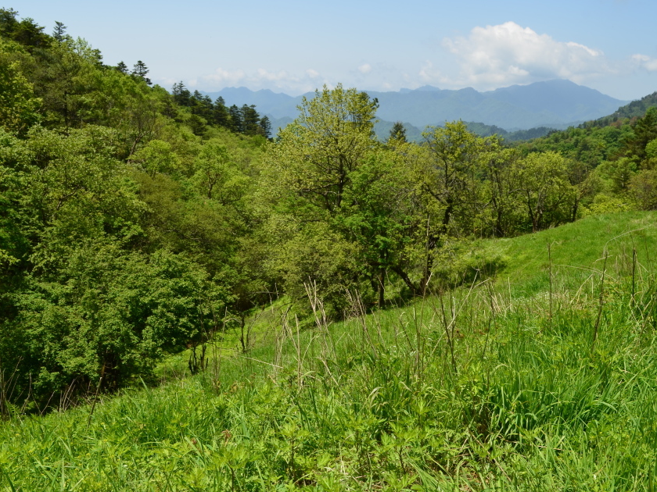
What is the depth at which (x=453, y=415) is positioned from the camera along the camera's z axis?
9.62 ft

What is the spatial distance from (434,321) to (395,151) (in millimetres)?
23465

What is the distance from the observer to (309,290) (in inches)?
161

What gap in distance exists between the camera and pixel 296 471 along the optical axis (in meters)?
2.72

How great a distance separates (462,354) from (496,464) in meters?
1.31

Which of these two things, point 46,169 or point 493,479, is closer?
point 493,479

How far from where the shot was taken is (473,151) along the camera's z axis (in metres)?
28.4

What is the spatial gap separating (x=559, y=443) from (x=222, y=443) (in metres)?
2.40

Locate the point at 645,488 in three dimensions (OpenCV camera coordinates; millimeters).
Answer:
(1683, 1289, 1983)

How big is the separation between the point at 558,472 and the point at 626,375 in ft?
4.34

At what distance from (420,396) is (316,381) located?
3.93ft

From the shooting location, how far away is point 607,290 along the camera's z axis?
15.3 ft

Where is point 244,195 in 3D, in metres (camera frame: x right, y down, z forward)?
(-9.70, -5.85, 46.72)

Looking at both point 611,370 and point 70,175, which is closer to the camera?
point 611,370

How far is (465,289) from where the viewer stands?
607 cm

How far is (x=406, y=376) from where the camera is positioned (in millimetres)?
3343

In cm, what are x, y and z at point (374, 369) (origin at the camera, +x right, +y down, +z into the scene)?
(43, 115, 361)

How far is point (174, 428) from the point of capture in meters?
3.17

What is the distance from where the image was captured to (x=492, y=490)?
218 cm

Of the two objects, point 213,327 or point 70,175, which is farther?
point 70,175

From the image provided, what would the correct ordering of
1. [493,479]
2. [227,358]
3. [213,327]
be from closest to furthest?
[493,479] → [213,327] → [227,358]

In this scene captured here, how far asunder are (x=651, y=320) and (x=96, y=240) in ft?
75.0

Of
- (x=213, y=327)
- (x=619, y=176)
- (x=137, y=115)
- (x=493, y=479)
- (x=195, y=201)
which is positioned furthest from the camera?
(x=619, y=176)
